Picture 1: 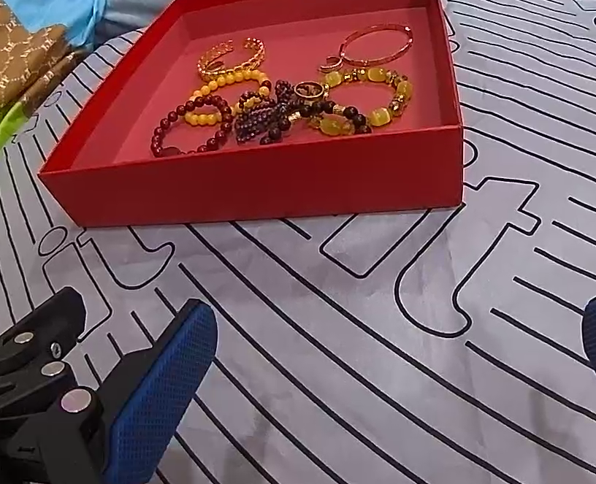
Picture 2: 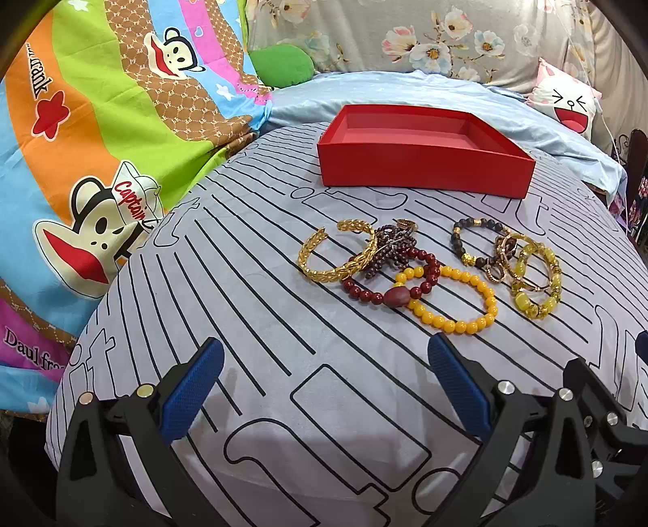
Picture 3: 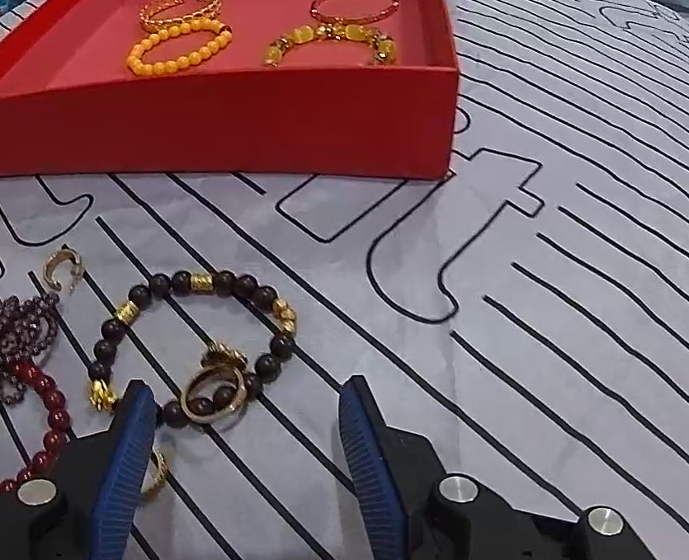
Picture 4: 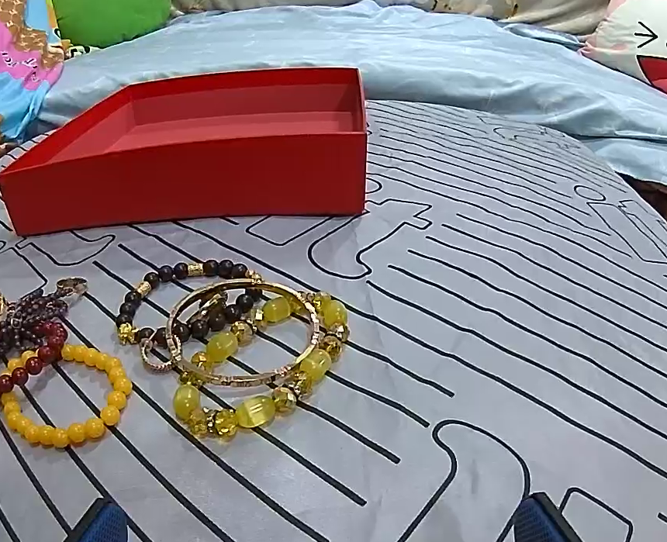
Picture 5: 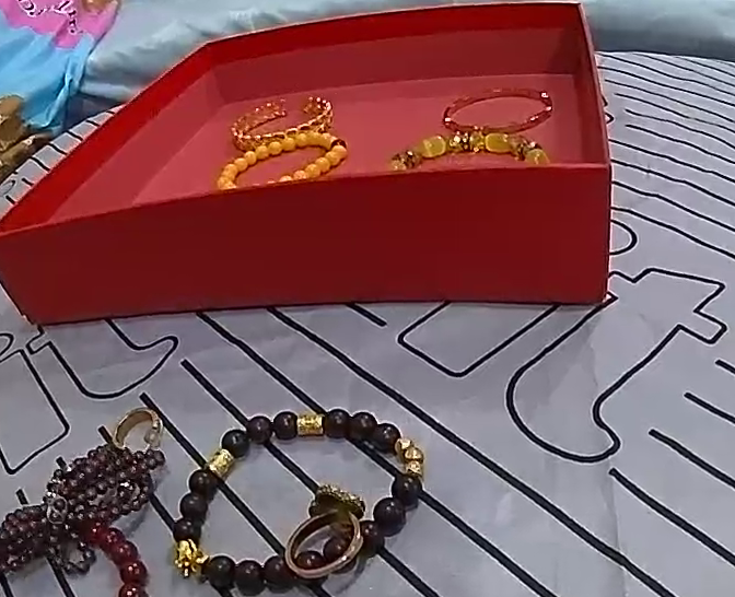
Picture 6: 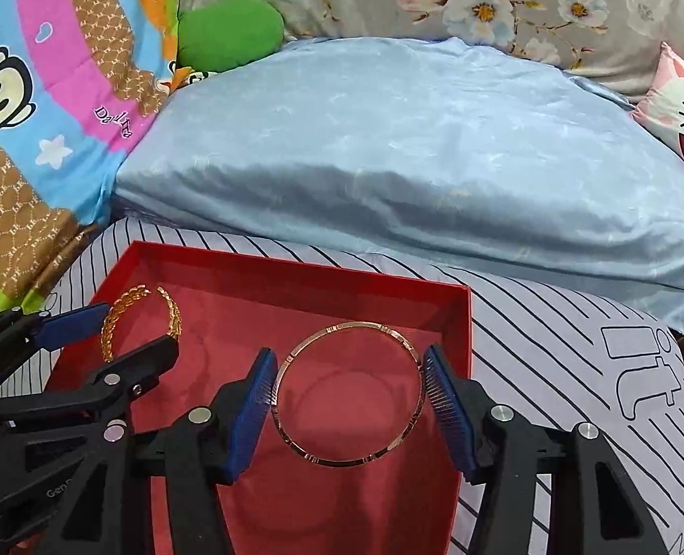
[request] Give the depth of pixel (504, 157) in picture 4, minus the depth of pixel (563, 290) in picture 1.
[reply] 216 millimetres.
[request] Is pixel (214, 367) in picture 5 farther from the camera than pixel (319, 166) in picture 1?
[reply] Yes.
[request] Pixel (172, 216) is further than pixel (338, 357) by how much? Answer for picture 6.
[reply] ~163 millimetres.
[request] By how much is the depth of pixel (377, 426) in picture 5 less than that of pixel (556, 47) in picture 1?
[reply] 85 millimetres.
